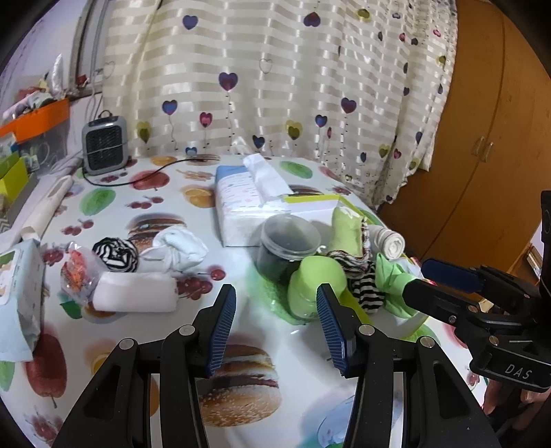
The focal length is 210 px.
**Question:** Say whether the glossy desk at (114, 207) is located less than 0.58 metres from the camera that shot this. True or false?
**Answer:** true

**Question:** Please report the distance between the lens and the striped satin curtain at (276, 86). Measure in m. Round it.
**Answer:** about 0.56 metres

